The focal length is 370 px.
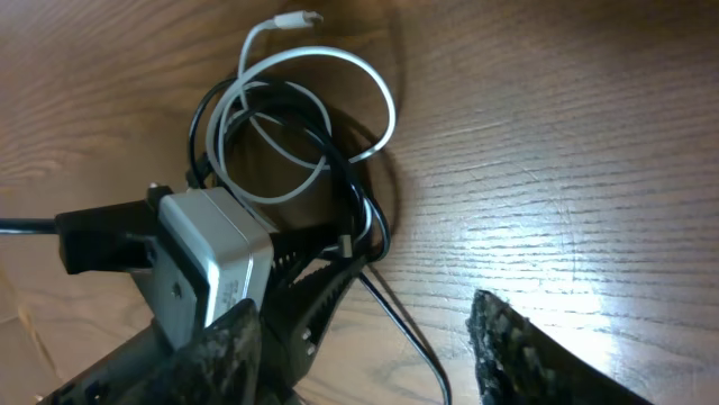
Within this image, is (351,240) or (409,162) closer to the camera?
(409,162)

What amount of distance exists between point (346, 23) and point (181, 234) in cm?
13.6

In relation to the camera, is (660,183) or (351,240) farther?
(351,240)

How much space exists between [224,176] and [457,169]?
15.8 cm

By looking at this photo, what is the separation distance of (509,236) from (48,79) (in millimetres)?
472

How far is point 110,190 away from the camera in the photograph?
15.50 inches

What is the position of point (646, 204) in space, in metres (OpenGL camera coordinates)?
(0.122, -0.001, -0.151)

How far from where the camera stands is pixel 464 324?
0.217 metres

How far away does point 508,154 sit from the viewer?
0.567ft

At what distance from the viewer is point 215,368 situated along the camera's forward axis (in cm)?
7.0

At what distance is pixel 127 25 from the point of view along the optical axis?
28.6cm

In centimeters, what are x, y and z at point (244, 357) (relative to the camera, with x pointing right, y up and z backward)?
(-2.6, -3.6, -8.5)

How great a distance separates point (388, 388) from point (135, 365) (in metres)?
0.177

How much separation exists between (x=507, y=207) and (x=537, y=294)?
0.162 ft

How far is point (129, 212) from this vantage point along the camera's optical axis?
144mm

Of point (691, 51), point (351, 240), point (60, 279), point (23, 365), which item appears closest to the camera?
point (691, 51)

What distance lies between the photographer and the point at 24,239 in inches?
24.40

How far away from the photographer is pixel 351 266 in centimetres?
21.3

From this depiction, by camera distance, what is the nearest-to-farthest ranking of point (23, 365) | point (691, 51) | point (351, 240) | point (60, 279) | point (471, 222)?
point (691, 51), point (471, 222), point (351, 240), point (60, 279), point (23, 365)

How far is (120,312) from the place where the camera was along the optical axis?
19.76 inches

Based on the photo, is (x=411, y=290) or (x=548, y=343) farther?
(x=411, y=290)

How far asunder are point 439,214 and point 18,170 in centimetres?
62.3

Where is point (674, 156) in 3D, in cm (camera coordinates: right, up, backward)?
(12.5, 1.7, -14.1)
